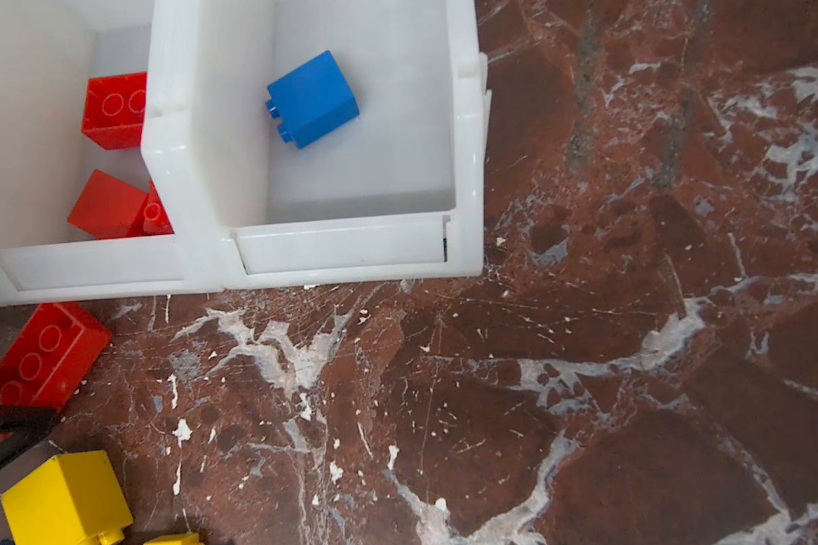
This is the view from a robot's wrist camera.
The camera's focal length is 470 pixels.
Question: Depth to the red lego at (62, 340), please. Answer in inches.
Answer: 9.4 in

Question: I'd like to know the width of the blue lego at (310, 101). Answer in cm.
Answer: 3.9 cm

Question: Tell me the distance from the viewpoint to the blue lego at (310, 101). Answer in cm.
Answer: 24.9 cm

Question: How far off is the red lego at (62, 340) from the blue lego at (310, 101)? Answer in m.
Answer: 0.170 m

